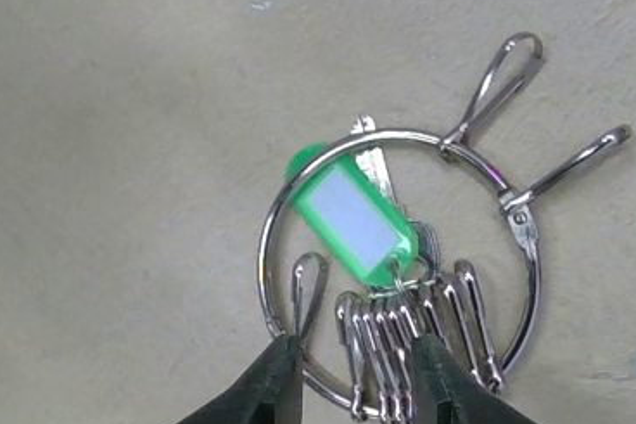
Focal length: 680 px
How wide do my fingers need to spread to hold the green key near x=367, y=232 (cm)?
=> 2.1 centimeters
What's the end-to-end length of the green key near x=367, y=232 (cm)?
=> 4.0 centimeters
